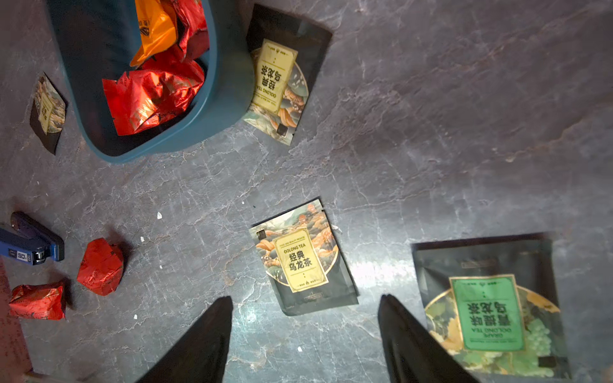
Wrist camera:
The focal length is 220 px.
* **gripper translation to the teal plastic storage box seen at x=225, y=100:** left 0.057 metres, then up 0.071 metres, then forward 0.104 metres
